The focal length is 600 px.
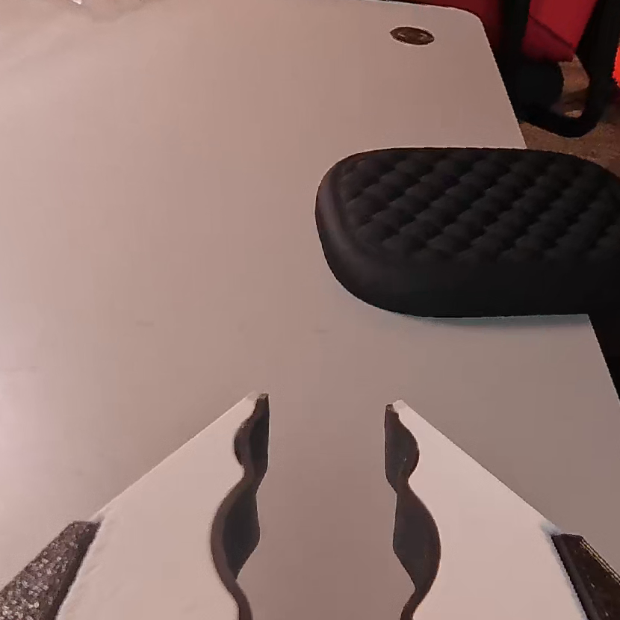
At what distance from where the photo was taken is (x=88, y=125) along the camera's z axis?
1.327 feet

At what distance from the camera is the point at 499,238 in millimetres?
302

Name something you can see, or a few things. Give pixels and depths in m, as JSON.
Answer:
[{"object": "black dimpled chair armrest", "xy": [488, 233], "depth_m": 0.308}, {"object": "grey table", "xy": [116, 187], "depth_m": 0.355}]

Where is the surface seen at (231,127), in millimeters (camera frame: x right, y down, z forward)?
(-48, -103, 416)

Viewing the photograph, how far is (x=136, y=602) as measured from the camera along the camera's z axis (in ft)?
0.243

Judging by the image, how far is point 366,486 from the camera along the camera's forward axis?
0.211 metres

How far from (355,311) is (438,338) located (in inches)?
1.58

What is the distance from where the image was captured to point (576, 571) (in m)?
0.079

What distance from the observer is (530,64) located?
3.780ft

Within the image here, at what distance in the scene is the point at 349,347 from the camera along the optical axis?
268mm

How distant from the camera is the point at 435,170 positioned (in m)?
0.350

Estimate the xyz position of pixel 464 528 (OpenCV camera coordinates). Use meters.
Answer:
(0.024, 0.035, 0.089)
